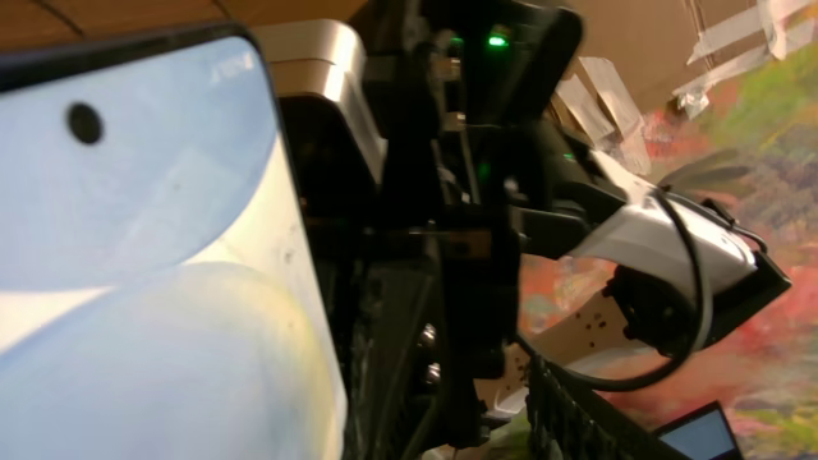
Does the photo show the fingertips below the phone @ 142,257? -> yes
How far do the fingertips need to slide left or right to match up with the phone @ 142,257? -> left 2.6cm
